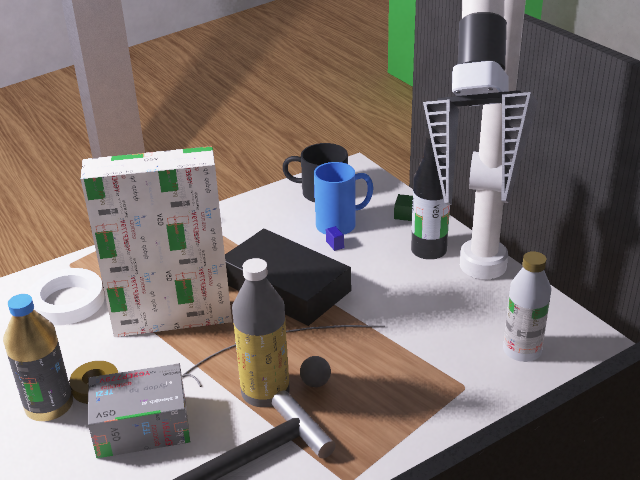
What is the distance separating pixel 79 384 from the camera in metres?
1.212

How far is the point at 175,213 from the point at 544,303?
51.6cm

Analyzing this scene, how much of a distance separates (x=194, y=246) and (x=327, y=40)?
3.126 meters

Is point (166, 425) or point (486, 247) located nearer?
point (166, 425)

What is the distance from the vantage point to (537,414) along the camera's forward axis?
2.882ft

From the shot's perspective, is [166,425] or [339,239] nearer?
[166,425]

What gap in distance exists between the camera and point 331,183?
1464 mm

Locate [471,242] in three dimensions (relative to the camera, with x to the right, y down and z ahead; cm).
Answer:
(24.1, 0.4, 141.0)

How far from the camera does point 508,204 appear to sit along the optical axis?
163.9 cm

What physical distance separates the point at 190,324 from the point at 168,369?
0.545ft

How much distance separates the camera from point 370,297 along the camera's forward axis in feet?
4.533

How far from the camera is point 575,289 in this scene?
155.9 cm

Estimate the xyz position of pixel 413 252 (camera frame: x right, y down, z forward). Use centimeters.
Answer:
(15.5, 2.1, 147.2)

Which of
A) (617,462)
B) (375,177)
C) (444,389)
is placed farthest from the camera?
(375,177)

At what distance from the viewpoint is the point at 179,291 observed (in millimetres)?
1292

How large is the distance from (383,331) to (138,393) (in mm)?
378

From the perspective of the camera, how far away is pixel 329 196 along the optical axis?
1.479 metres

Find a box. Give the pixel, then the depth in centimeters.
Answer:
[158,239], 123.5 centimeters
